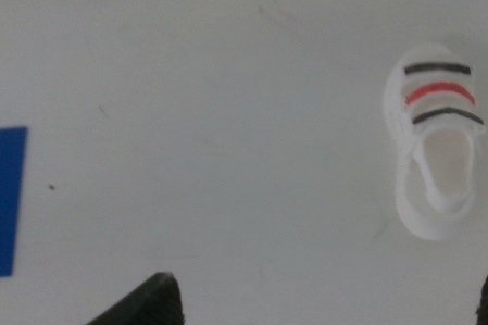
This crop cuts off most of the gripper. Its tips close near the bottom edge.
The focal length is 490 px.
[request] How much reach is still needed along the approach axis to get level with the shoe at (436, 144)?
[1] 0.078 metres
[2] 0.161 metres
[reply] [2] 0.161 metres
[request] left or right to line up w/ the shoe at (436, 144)?
[1] left
[2] right
[reply] [2] right
